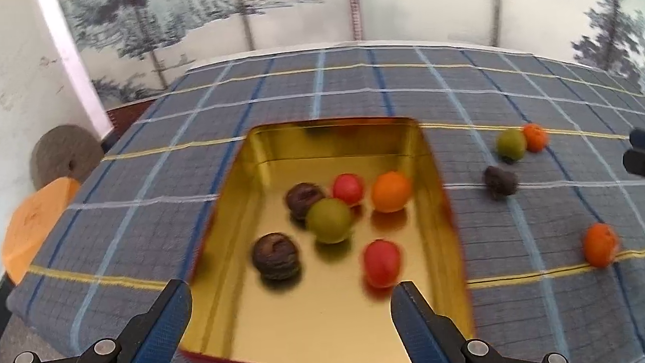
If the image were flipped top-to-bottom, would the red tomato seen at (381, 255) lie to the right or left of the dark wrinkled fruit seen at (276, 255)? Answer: Right
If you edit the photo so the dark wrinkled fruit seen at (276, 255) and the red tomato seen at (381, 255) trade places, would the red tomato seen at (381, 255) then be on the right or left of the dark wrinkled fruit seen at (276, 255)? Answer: Left
